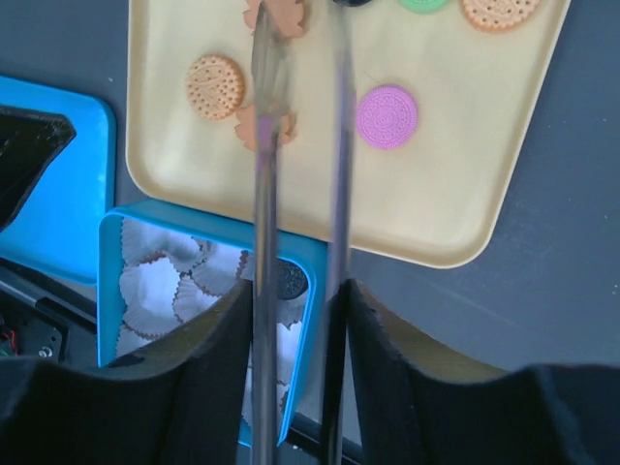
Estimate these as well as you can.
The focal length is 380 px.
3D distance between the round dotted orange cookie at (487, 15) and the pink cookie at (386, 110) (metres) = 0.084
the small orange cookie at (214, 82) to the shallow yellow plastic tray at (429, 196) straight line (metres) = 0.188
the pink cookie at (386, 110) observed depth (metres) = 0.274
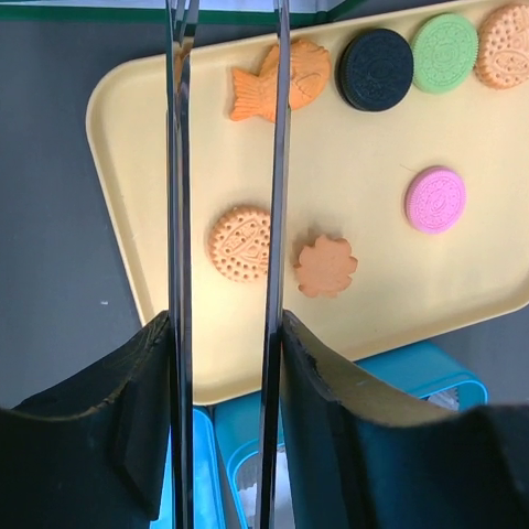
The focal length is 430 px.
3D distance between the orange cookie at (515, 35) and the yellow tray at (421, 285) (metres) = 0.170
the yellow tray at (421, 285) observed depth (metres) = 0.320
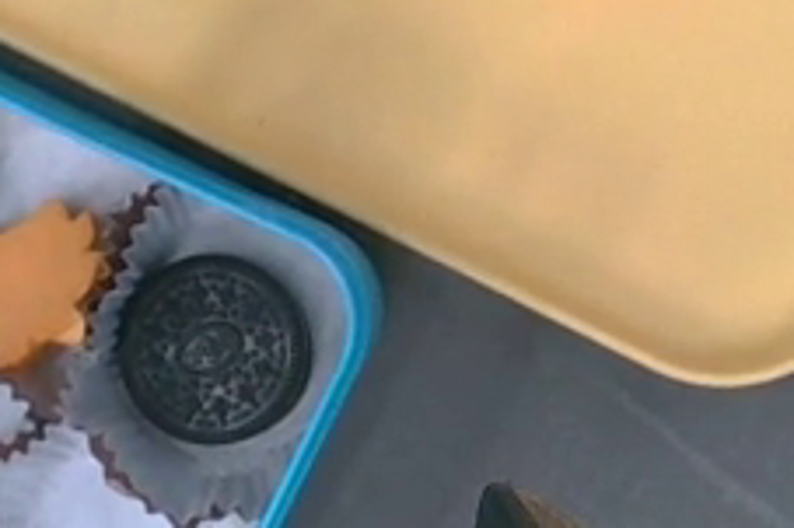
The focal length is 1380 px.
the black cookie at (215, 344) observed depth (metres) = 0.330
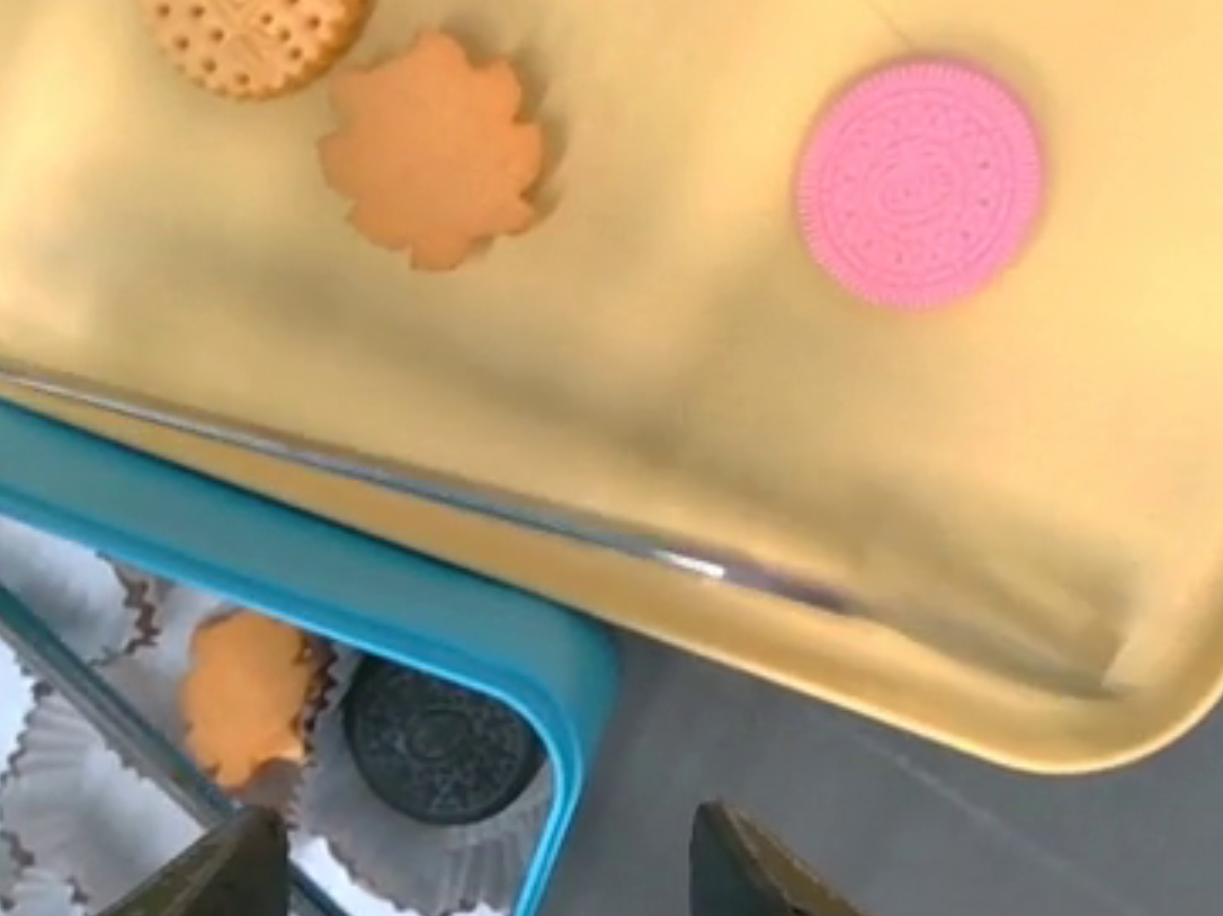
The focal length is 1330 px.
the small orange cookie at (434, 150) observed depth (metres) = 0.257
